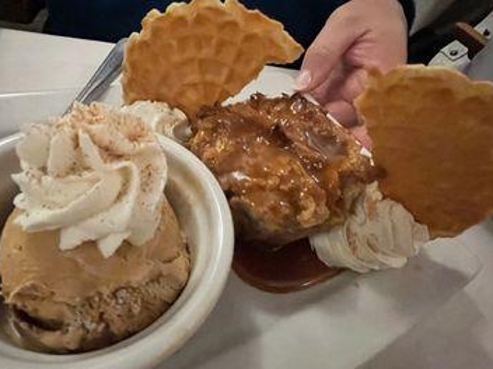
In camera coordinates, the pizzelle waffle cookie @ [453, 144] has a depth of 22.7 centimetres.
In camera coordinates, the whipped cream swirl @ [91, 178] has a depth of 19.8 centimetres.
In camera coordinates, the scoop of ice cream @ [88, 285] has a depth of 19.2 centimetres.
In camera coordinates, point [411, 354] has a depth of 26.3 centimetres.
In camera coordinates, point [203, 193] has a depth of 21.9 centimetres.
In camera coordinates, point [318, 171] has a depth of 24.6 centimetres.
